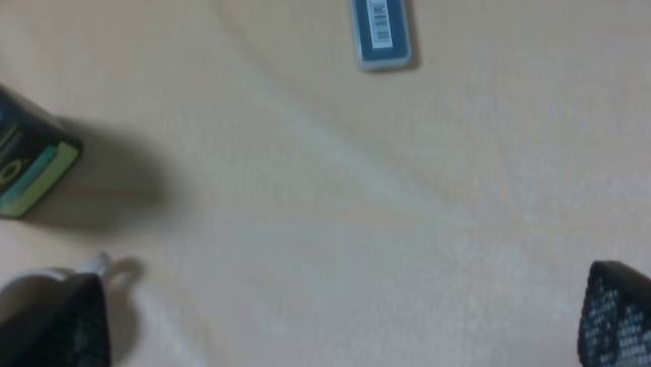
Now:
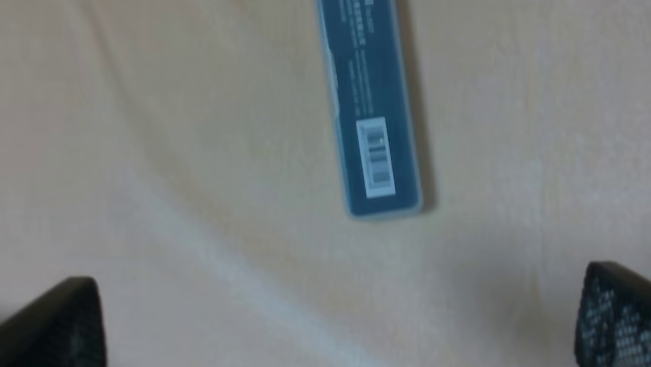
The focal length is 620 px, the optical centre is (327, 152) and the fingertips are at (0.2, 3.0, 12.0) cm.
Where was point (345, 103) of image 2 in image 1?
out of view
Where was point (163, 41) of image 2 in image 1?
out of view
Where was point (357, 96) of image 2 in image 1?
out of view
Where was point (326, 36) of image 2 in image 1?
out of view
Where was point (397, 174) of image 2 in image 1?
[394, 33]
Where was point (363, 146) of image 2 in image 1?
[371, 14]
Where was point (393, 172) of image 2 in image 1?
[391, 32]
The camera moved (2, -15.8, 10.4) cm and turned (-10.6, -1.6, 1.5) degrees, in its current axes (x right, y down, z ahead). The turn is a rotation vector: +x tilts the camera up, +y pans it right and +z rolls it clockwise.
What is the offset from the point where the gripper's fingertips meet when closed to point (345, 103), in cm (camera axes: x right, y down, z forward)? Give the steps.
Match in image 1: out of view, so can't triangulate
Estimated depth ≈ 27.0 cm
Right of the camera = (x − centre x) × depth ÷ focal length = (345 − 327) × 27.0 ÷ 620 = 0.8 cm
Down from the camera = (y − centre y) × depth ÷ focal length = (103 − 152) × 27.0 ÷ 620 = -2.1 cm
Offset = (right, down, depth) − fingertips = (0.8, -2.1, 27.0) − (0.2, 3.0, 12.0) = (0.6, -5.1, 15.0) cm
Between the fingers? no
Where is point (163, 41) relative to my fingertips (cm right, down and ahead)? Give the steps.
Match in image 1: out of view, so can't triangulate
Estimated depth ≈ 28.4 cm
Right of the camera = (x − centre x) × depth ÷ focal length = (163 − 327) × 28.4 ÷ 620 = -7.5 cm
Down from the camera = (y − centre y) × depth ÷ focal length = (41 − 152) × 28.4 ÷ 620 = -5.1 cm
Offset = (right, down, depth) − fingertips = (-7.5, -5.1, 28.4) − (0.2, 3.0, 12.0) = (-7.7, -8.1, 16.4) cm
Between the fingers? no
